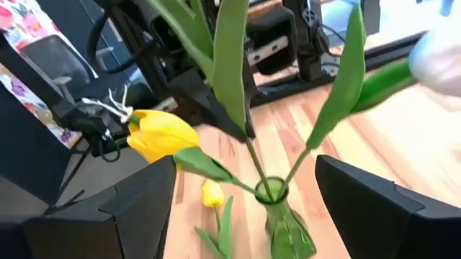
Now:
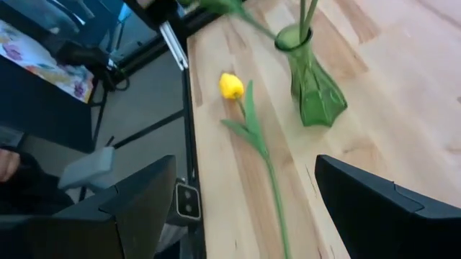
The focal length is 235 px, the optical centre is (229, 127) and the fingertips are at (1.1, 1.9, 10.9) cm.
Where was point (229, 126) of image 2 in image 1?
[201, 237]
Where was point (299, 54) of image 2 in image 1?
[275, 206]
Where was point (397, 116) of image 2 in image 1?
out of view
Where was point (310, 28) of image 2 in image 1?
[287, 188]
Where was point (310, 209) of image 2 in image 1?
out of view
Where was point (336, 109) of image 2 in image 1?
[305, 252]
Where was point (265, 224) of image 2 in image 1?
out of view
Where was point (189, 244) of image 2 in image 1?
out of view
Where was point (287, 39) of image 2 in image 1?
[268, 188]
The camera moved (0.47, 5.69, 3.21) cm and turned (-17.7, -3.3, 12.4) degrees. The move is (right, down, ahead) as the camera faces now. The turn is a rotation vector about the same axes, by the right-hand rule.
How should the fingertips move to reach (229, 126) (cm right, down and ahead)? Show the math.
Same point in image 1: (201, 237)
Lens distortion: small
Corrected for the turn = (201, 237) rotated by (17.7, 3.3, -12.4) degrees = (231, 159)
Parallax in y = 159 − 126 = 33 px
Pixels from centre = 159 − 127 = 32 px
Depth = (focal length × move down − pixels from centre × move ahead) / parallax = (235 × 5.69 − 32 × 3.21) / 33 = (1337.15 − 102.72) / 33 = 1234.43 / 33 = 37.4 cm
Right of the camera ≈ 0.0 cm
Down from the camera ≈ 0.0 cm
Offset = (right, down, depth) − fingertips = (0.0, 0.0, 37.4) − (1.1, 1.9, 10.9) = (-1.1, -1.9, 26.5) cm
Between the fingers? no
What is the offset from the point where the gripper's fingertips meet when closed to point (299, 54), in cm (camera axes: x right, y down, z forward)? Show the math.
Same point in image 1: (275, 206)
Lens distortion: small
Corrected for the turn = (275, 206) rotated by (17.7, 3.3, -12.4) degrees = (295, 119)
Parallax in y = 119 − 54 = 65 px
Pixels from centre = 119 − 127 = -8 px
Depth = (focal length × move down − pixels from centre × move ahead) / parallax = (235 × 5.69 − (-8) × 3.21) / 65 = (1337.15 − (-25.68)) / 65 = 1362.83 / 65 = 21.0 cm
Right of the camera = (x − centre x) × depth / focal length = (299 − 229) × 21.0 / 235 = 6.3 cm
Down from the camera = (y − centre y) × depth / focal length = (54 − 127) × 21.0 / 235 = -6.5 cm
Offset = (right, down, depth) − fingertips = (6.3, -6.5, 21.0) − (1.1, 1.9, 10.9) = (5.2, -8.4, 10.1) cm
Between the fingers? no
